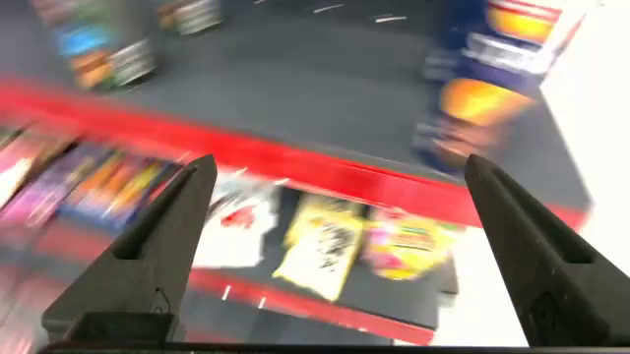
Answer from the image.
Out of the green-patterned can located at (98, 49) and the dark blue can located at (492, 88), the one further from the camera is the green-patterned can.
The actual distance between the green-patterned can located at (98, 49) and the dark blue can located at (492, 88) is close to thirty-five centimetres.
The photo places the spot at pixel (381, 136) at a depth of thirty-three centimetres.
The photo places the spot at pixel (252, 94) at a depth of thirty-seven centimetres.
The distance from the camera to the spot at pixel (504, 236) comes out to ten centimetres.
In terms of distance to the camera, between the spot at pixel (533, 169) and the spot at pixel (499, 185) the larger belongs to the spot at pixel (533, 169).
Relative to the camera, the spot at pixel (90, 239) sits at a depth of seventy centimetres.
